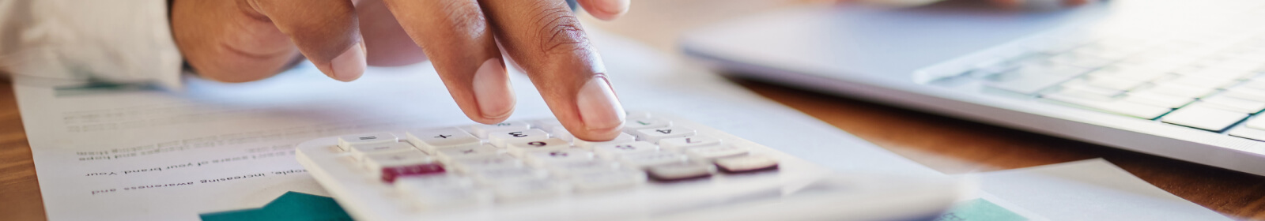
- the calculator button at x=449, y=197 z-depth (inches): 7.2
- Distance (the calculator button at x=449, y=197, the calculator keypad at x=541, y=162) (inches): 1.3
- more distant: the calculator keypad or the point at x=549, y=25: point at x=549, y=25
- the point at x=549, y=25 ↔ the point at x=475, y=58 distance (inches): 0.9
- range to the point at x=526, y=13 (inches): 10.8
